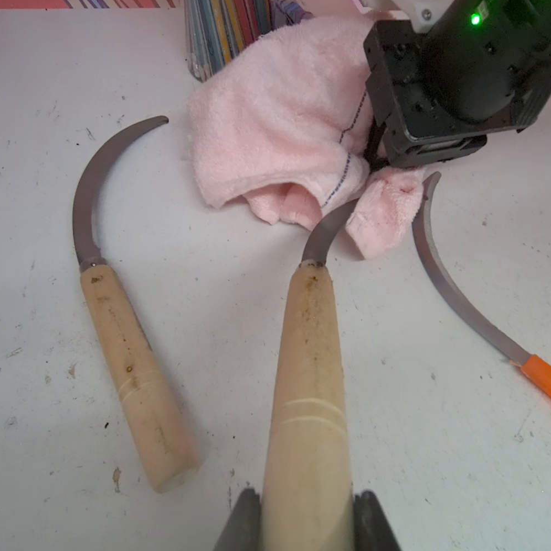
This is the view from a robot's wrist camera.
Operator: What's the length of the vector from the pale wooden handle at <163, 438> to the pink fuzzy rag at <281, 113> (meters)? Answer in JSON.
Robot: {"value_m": 0.187}
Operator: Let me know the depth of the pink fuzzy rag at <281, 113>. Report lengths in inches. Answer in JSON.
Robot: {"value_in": 9.1}
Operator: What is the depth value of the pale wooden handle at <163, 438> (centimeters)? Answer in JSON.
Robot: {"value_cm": 17.3}
